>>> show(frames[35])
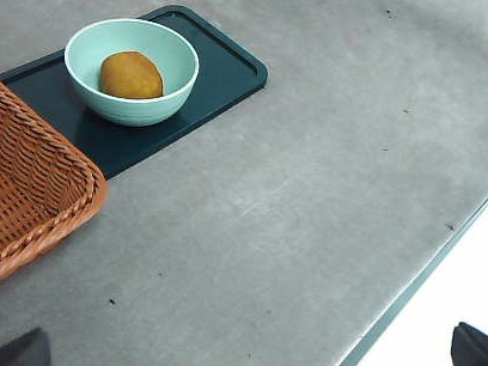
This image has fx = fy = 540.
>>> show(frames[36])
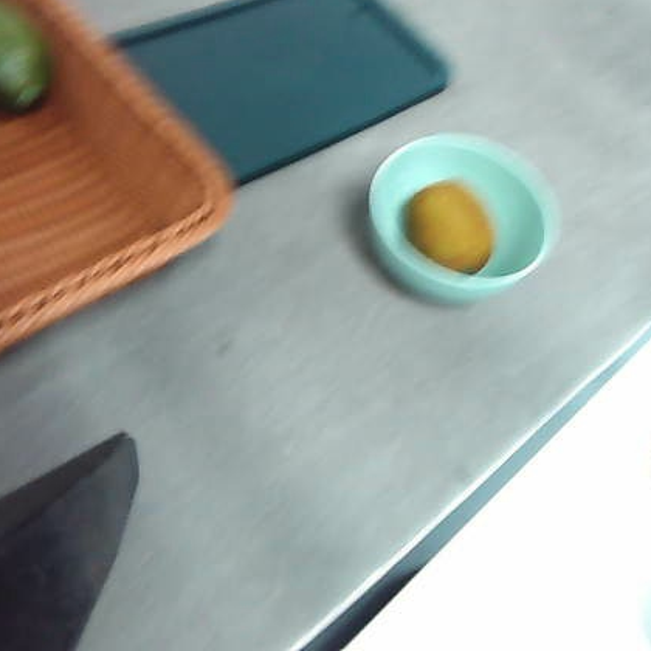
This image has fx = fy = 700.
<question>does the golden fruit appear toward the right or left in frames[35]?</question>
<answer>Left</answer>
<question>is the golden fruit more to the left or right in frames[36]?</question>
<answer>Right</answer>
